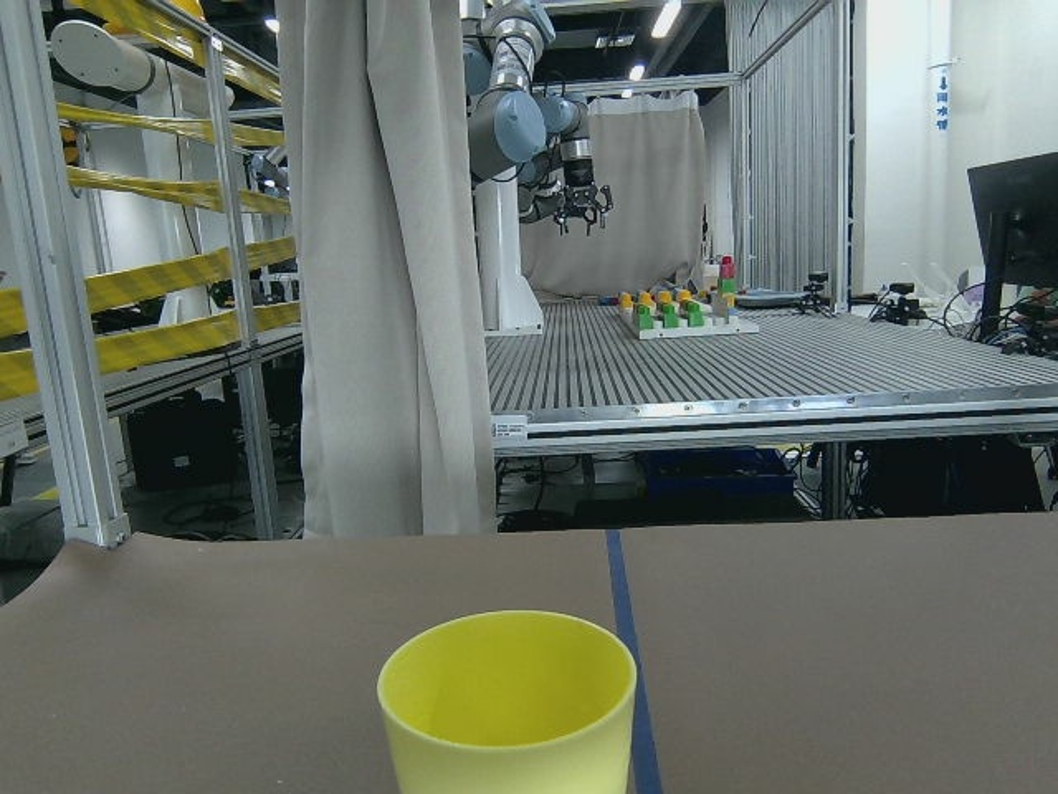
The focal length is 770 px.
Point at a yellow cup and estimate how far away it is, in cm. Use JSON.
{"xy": [501, 702], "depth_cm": 26.9}
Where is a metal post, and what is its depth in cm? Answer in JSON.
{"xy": [30, 153], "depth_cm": 54.1}
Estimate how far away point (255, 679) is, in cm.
40.3
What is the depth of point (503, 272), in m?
2.197
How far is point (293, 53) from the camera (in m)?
1.060
